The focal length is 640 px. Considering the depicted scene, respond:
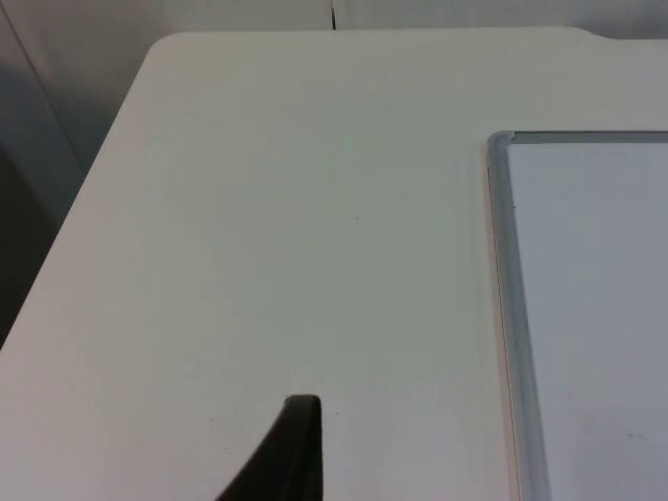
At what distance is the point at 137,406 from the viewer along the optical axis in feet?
1.398

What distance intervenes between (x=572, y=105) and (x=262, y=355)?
389 millimetres

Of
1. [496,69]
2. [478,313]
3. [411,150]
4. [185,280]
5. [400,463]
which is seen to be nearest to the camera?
[400,463]

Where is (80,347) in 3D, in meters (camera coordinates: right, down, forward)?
(-0.184, 0.061, 0.461)

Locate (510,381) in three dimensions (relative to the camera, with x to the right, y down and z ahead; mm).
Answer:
(114, 79, 424)

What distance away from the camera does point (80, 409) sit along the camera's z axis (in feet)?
1.400

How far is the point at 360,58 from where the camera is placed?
2.286 ft

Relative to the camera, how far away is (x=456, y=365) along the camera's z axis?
436 mm

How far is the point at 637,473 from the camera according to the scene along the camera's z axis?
0.379m

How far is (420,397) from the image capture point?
1.380ft

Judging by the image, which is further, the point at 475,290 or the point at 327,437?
the point at 475,290

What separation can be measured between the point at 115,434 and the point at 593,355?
1.044 feet

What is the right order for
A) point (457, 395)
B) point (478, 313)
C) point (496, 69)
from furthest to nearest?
point (496, 69) → point (478, 313) → point (457, 395)

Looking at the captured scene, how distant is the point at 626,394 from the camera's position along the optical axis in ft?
1.355

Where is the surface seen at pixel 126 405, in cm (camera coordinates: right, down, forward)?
(-14.0, 9.5, 42.7)

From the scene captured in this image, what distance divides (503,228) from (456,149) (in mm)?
105

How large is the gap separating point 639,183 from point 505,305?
0.584 ft

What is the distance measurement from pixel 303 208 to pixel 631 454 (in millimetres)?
307

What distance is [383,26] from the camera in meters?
0.737

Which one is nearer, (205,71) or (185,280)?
(185,280)

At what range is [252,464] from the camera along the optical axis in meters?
0.092

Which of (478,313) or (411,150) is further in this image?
(411,150)

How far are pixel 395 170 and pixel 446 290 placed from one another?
0.143 m
